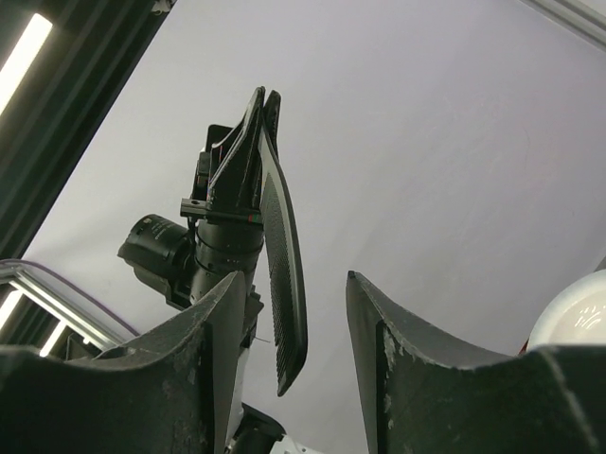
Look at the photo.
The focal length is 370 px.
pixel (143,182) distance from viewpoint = 71.9cm
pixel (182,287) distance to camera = 34.4cm
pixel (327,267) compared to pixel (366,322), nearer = pixel (366,322)
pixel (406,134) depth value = 69.5cm
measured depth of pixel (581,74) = 66.5cm
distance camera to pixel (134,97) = 71.4cm
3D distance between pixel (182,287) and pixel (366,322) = 27.4cm
